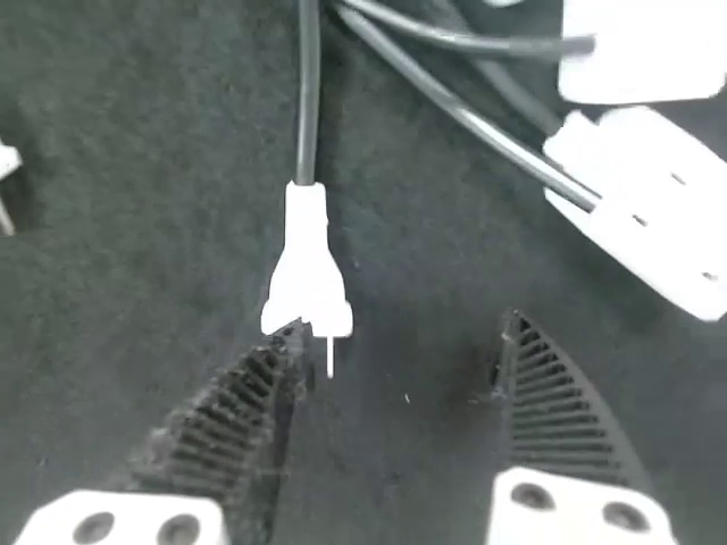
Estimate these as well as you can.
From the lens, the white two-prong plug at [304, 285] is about 13 cm away.
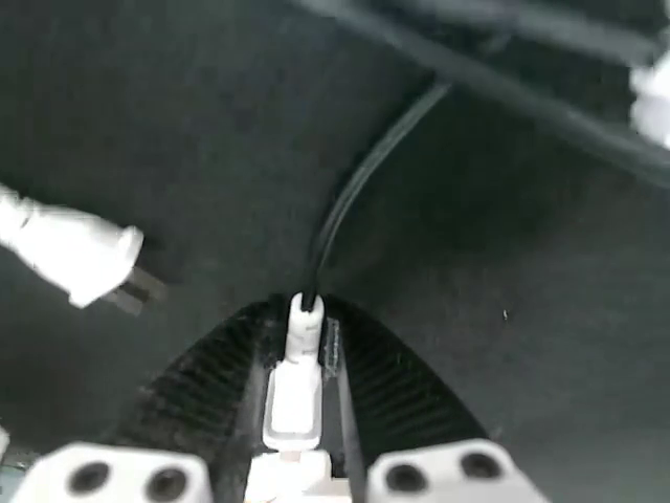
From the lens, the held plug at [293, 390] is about 14 cm away.
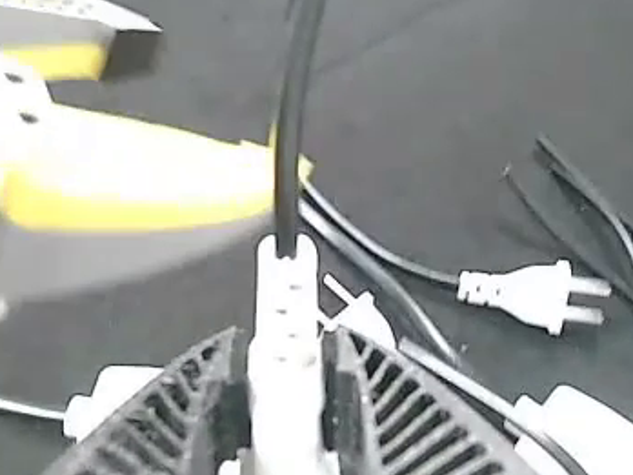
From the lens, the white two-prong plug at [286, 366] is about 12 cm away.
